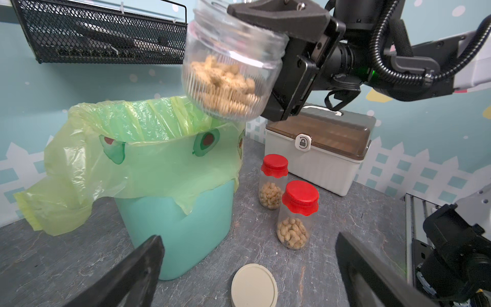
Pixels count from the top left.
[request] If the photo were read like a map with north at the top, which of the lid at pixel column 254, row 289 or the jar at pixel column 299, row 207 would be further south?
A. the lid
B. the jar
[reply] A. the lid
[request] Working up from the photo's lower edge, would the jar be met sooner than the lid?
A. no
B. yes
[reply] A. no
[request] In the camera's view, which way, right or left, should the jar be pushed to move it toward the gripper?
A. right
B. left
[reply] B. left
